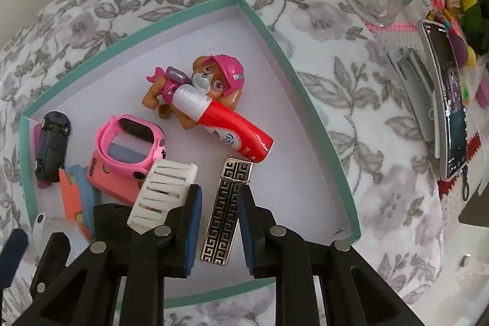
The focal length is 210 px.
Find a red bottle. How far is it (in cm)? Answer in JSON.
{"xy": [230, 127], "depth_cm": 13.9}
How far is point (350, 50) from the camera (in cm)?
17.6
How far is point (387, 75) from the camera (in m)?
0.164
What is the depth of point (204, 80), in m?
0.144
